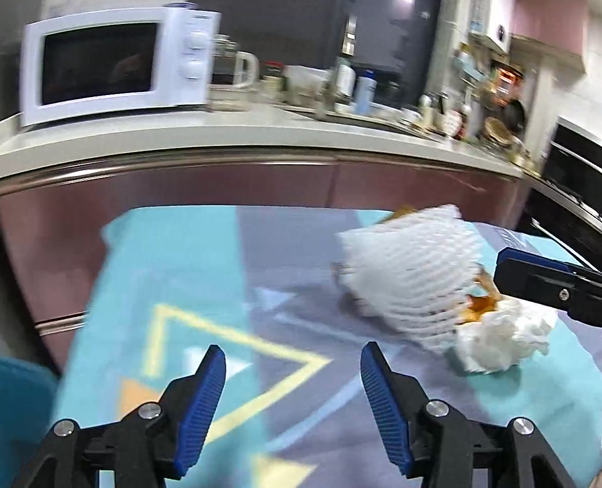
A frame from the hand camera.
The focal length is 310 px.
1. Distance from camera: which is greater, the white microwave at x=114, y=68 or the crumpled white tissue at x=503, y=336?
The white microwave.
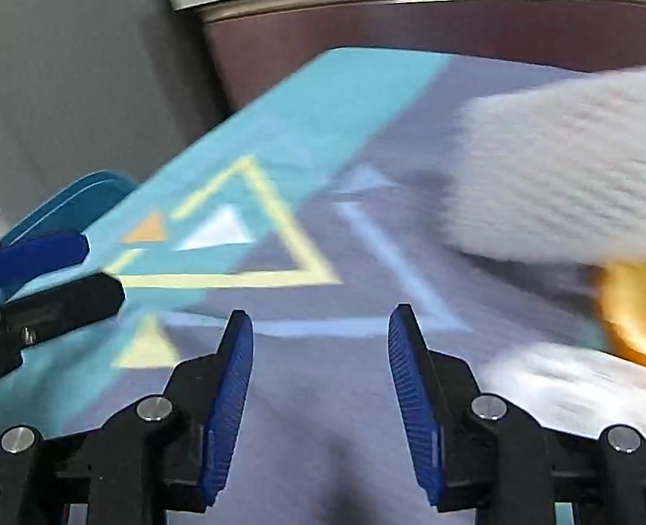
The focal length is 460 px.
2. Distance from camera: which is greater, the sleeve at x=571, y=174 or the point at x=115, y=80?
The point at x=115, y=80.
